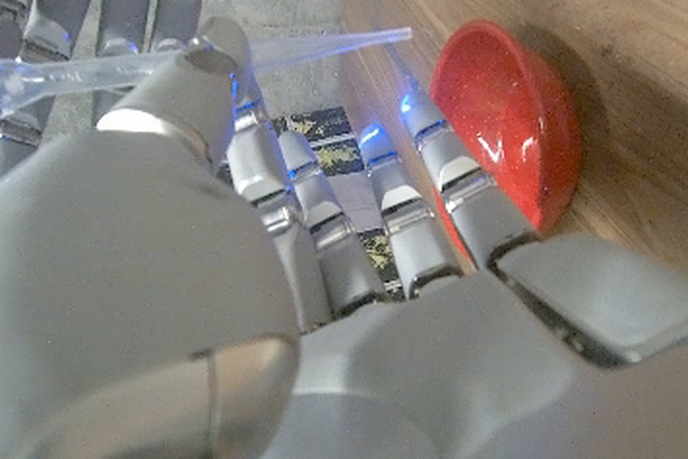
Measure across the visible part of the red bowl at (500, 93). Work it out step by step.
Physical size ~ 13.0 cm
Edges: (450, 39), (575, 182)
Size in pixels = sqrt((575 - 450)**2 + (182 - 39)**2) = 190 px
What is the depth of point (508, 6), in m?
0.336
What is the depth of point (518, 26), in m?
0.328
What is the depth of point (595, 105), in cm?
26.4
